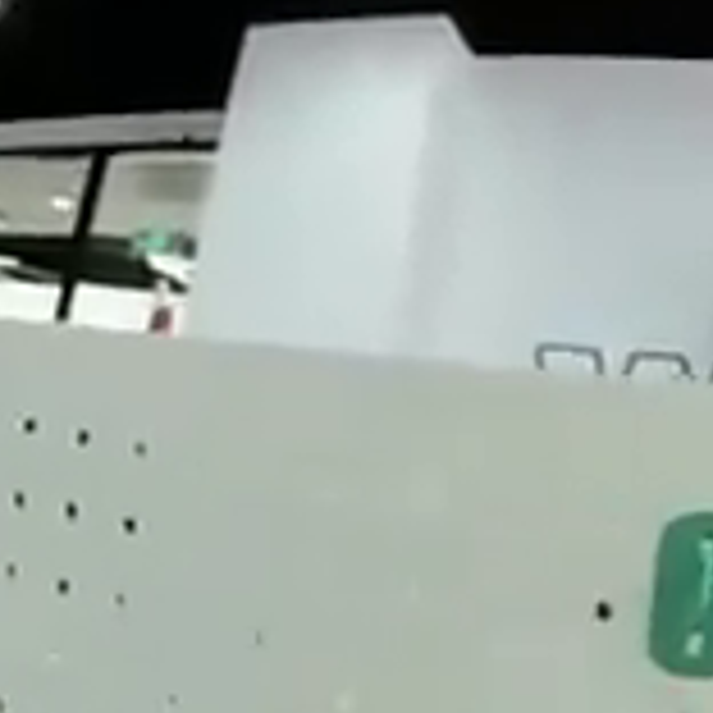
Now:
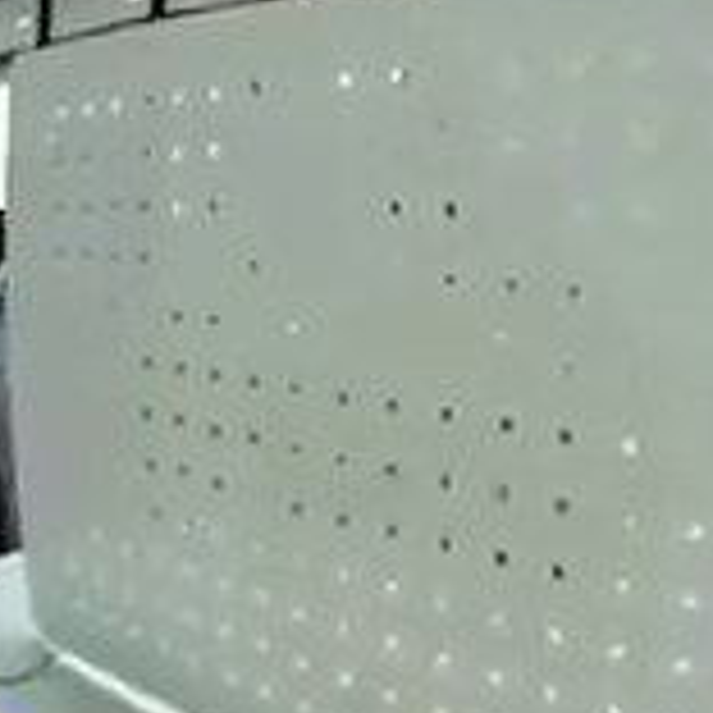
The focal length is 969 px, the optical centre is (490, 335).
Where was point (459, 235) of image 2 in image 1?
[75, 611]
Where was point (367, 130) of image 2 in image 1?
[1, 476]
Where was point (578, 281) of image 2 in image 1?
[187, 685]
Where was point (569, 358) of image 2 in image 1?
out of view
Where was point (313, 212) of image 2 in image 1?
out of view
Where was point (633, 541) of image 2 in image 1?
out of view
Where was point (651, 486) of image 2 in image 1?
out of view
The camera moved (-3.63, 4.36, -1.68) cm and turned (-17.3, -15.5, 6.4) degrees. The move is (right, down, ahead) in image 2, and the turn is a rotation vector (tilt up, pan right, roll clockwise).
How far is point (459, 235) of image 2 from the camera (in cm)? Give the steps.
Same point in image 1: (75, 611)
Lens distortion: too large to triangulate
Depth by eye ~ 35.6 cm
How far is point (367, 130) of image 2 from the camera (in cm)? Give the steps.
Same point in image 1: (1, 476)
Lens distortion: too large to triangulate
Depth by eye ~ 37.3 cm
